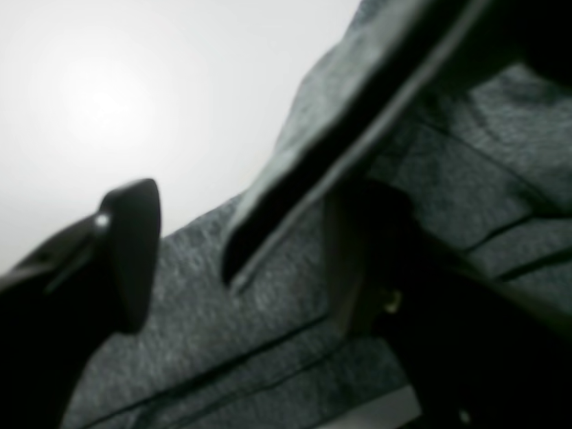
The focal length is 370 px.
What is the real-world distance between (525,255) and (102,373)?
0.757 feet

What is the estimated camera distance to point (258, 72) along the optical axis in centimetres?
20.8

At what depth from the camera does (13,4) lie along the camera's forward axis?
193 millimetres

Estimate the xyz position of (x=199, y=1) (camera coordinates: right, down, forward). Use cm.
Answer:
(-4.9, -11.9, 20.7)

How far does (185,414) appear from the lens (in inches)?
7.02

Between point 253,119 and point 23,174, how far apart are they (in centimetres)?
12.7

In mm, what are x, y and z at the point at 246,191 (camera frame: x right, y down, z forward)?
(-22, -13, 204)

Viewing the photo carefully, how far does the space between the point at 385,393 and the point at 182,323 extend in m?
0.113

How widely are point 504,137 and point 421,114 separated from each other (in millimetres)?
46

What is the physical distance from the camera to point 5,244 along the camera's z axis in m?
0.181

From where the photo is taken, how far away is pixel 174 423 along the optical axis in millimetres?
177

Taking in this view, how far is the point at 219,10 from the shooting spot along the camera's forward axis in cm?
20.7

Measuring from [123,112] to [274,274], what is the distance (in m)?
0.119

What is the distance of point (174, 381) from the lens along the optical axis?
172mm

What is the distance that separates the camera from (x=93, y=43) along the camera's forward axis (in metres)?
0.197

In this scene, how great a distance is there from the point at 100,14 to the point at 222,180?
0.114 meters

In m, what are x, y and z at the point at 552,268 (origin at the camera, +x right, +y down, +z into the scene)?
(0.145, 0.030, 0.220)

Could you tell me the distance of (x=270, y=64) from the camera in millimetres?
209
